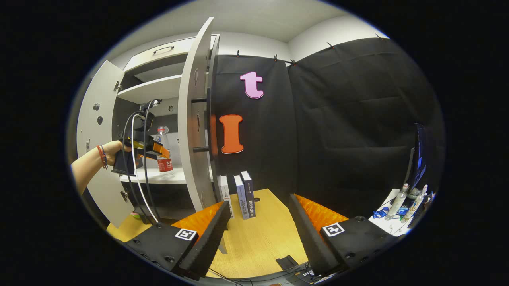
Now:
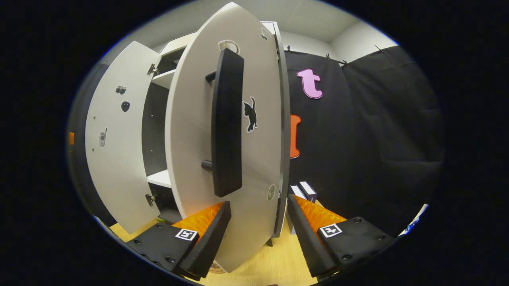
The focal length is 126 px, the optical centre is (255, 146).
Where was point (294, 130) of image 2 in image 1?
[236, 128]
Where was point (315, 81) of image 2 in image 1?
[258, 82]
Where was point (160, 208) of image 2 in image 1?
[134, 204]
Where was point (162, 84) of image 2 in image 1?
[128, 98]
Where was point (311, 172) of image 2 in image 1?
[256, 164]
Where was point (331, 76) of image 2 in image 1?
[274, 76]
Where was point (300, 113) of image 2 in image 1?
[241, 112]
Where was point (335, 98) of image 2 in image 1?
[276, 96]
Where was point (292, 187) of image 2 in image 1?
[235, 177]
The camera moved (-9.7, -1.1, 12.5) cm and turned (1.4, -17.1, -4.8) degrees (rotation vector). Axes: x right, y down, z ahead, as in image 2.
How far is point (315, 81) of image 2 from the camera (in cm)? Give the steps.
In image 1: (258, 82)
Lens distortion: too large to triangulate
Estimated depth ≈ 68.4 cm
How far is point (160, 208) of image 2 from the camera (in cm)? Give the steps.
In image 1: (134, 204)
Lens distortion: too large to triangulate
Estimated depth ≈ 36.9 cm
